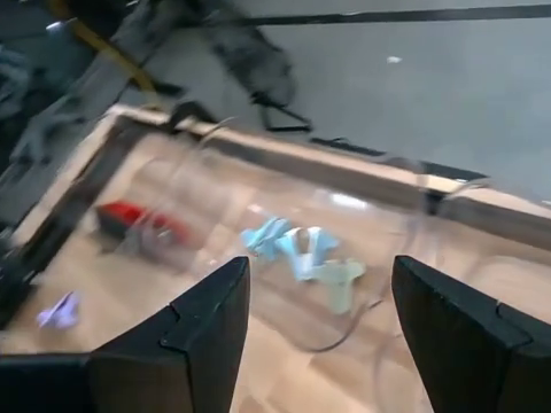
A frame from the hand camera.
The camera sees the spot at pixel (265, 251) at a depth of 0.42 metres.
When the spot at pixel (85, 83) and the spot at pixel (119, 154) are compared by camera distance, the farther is the spot at pixel (85, 83).
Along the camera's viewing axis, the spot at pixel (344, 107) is 1.73 metres out.
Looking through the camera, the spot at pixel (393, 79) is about 1.67 metres away.
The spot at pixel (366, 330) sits 0.34 metres from the camera.
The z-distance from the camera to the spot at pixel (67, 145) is 3.01 metres.
